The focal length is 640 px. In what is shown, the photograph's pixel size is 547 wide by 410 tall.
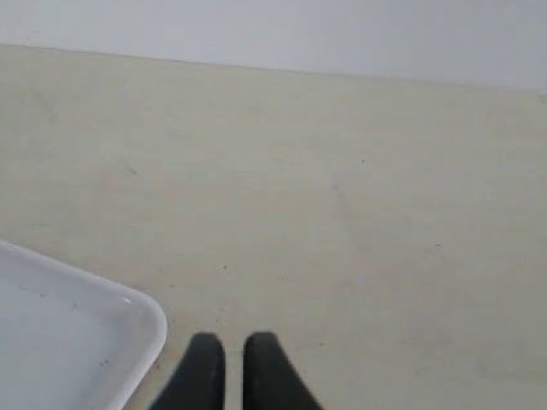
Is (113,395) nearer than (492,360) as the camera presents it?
Yes

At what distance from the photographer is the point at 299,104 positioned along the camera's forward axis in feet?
1.993

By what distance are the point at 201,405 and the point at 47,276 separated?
0.300m

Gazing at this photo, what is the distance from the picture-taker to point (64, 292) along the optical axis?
353mm

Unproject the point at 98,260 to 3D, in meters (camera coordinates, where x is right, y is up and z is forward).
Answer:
(-0.106, -0.034, 0.382)

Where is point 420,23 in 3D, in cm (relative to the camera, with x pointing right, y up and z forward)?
(14.8, 18.2, 65.1)

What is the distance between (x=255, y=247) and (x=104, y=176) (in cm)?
13.1

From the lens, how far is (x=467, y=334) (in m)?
0.371

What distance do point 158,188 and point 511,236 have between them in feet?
0.834

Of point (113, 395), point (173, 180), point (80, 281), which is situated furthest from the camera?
point (173, 180)

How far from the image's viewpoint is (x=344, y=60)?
0.670m

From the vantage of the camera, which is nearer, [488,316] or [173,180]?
[488,316]

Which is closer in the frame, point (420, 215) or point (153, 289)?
point (153, 289)

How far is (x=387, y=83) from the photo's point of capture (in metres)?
0.676

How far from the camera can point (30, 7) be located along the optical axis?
0.625 m

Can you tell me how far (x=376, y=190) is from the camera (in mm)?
492

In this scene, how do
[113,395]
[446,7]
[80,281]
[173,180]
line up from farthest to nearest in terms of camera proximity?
[446,7] → [173,180] → [80,281] → [113,395]

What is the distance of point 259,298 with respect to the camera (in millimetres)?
373

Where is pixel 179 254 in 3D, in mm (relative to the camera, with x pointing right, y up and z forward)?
(-59, -31, 397)

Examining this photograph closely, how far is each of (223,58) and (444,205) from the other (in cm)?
29.5

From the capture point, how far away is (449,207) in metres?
0.484

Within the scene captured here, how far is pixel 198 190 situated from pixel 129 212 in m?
0.056

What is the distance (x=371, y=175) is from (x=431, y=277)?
123 millimetres
